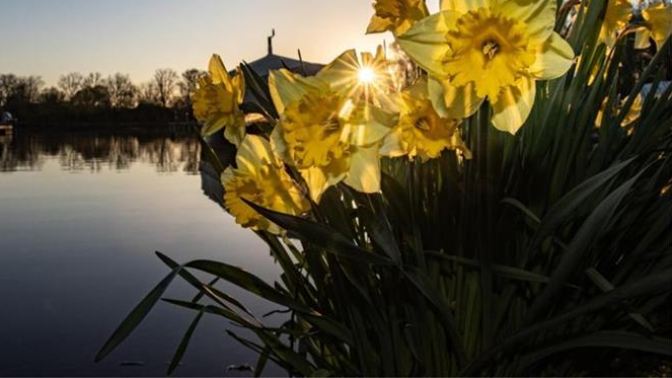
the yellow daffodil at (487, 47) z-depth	49.5 centimetres
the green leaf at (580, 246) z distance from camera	48.9 centimetres
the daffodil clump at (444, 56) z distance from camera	50.3 centimetres
